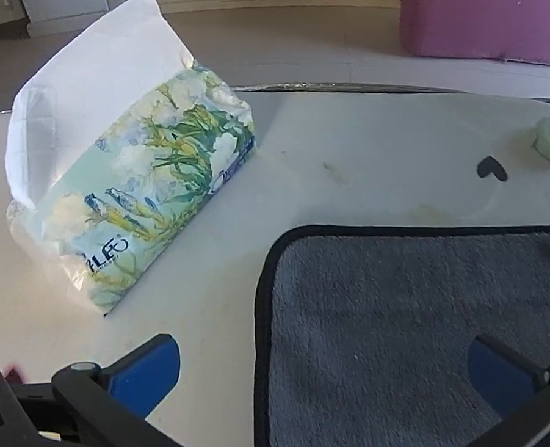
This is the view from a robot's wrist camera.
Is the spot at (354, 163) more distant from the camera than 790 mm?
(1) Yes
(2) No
2
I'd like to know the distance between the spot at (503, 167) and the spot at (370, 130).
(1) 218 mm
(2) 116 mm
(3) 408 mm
2
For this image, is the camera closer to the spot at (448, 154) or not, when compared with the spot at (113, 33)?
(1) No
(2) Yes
1
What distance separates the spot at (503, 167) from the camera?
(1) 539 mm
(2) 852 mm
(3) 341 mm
3
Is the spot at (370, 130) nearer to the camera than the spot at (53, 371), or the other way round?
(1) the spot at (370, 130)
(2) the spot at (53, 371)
2
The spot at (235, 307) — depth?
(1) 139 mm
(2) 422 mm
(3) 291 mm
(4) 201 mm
3
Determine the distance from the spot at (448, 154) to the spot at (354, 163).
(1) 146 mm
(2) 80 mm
2
